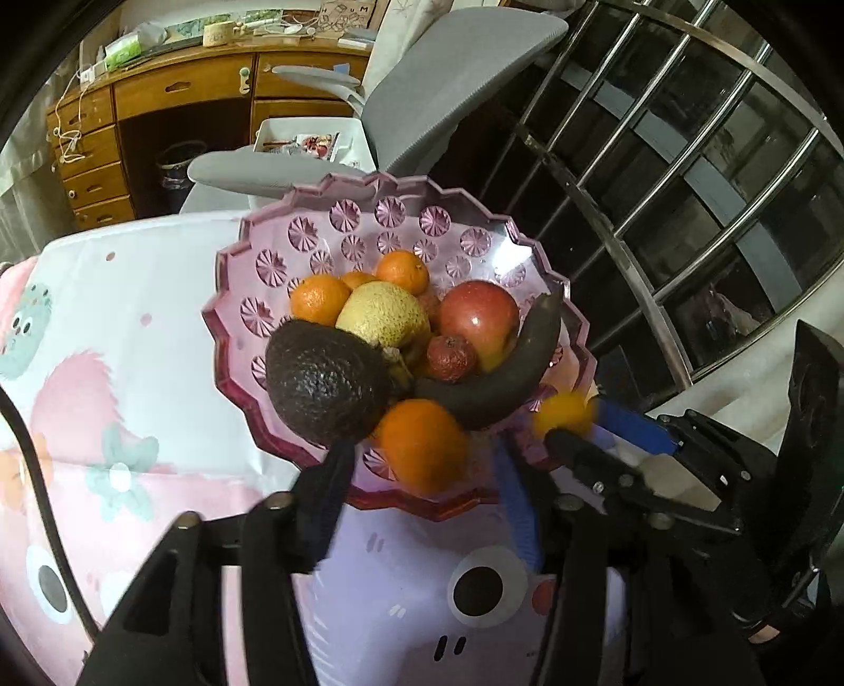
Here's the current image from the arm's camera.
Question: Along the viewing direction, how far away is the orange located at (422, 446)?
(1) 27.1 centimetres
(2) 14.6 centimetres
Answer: (2) 14.6 centimetres

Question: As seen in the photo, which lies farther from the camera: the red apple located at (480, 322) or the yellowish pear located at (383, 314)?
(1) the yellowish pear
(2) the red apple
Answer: (2) the red apple

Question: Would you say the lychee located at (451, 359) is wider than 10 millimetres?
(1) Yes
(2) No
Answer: (1) Yes

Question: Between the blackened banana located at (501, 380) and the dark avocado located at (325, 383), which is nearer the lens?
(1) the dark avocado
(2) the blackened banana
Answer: (1) the dark avocado

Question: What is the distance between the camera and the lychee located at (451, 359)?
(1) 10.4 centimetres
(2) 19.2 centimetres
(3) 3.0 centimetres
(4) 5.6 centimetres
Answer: (2) 19.2 centimetres

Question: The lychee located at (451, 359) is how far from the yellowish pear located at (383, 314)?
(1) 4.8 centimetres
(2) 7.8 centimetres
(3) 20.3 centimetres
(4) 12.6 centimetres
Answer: (1) 4.8 centimetres

